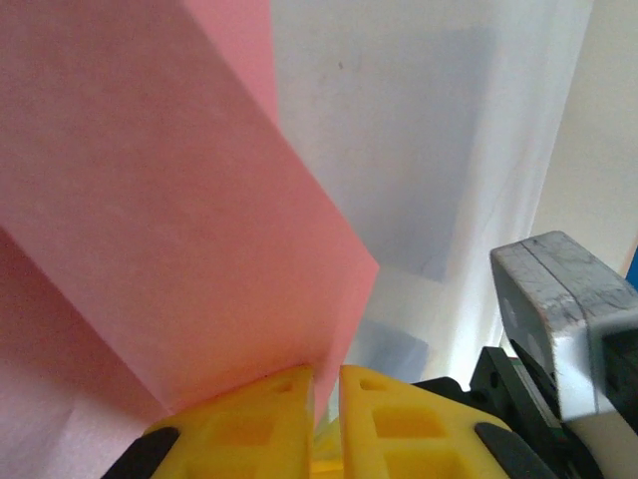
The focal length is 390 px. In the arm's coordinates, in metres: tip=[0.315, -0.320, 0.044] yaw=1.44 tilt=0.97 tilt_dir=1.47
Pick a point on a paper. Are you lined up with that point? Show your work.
Paper: at (150, 199)
Spot straight below the gripper: (252, 347)
Offset right in the picture ~ -0.027 m
Offset up in the picture ~ 0.052 m
Picture right, in the arm's axes = (cos(yaw), sin(yaw)) = (cos(1.44), sin(1.44)) = (0.130, 0.991)
Picture up, in the arm's axes = (-sin(yaw), cos(yaw)) = (-0.991, 0.130)
Move = offset right * picture right + offset up * picture up = -0.027 * (0.130, 0.991) + 0.052 * (-0.991, 0.130) = (-0.055, -0.020) m
Goal = tip + move = (0.315, -0.320) + (-0.055, -0.020) = (0.260, -0.340) m
Length of the move = sqrt((-0.055)**2 + (-0.020)**2) = 0.059 m
Lined up (within 0.02 m)? 0.059 >= 0.02, so no
